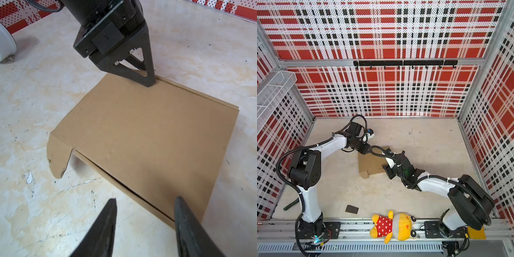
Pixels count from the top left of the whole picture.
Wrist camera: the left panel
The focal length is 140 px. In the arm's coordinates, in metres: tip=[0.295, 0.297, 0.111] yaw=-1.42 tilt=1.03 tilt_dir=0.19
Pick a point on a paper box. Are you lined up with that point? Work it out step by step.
Paper box: pixel (148, 133)
Spot straight below the gripper: (147, 214)
Offset right in the picture ≈ 0.005 m
Offset up in the picture ≈ 0.079 m
Picture right, in the arm's axes = (cos(yaw), sin(yaw)) = (cos(-1.42), sin(-1.42)) = (0.150, -0.989)
Picture up, in the arm's axes = (-sin(yaw), cos(yaw)) = (0.989, 0.150)
Move = offset right × picture right + offset up × picture up = 0.005 × (0.150, -0.989) + 0.079 × (0.989, 0.150) = (0.079, 0.007) m
New position = tip + move = (0.295, 0.297) + (0.079, 0.007) = (0.374, 0.304) m
Length of the move = √(0.079² + 0.007²) = 0.079 m
Lined up (within 0.02 m)? 0.079 ≥ 0.02, so no
